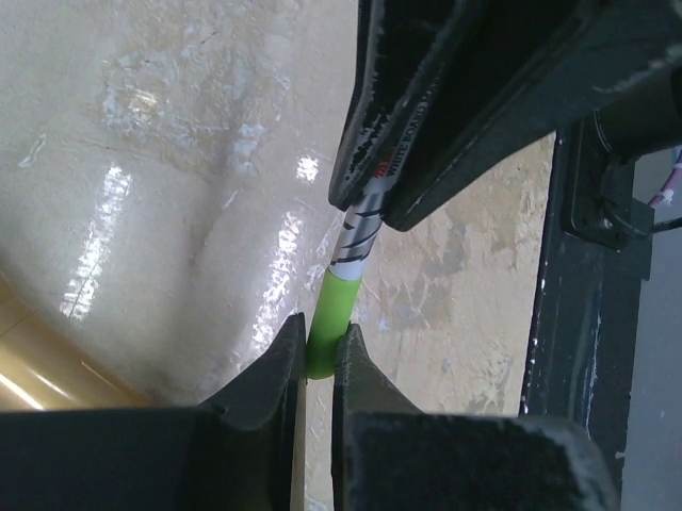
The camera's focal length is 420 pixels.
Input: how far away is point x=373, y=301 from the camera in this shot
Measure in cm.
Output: ~24.6 centimetres
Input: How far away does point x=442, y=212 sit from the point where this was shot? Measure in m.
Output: ~0.273 metres
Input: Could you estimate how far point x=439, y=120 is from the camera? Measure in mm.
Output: ~77 millimetres
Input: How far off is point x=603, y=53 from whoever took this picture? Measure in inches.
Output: ~2.1 inches
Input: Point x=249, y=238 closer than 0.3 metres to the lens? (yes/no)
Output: yes
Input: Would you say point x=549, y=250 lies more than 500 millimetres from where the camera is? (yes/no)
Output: no
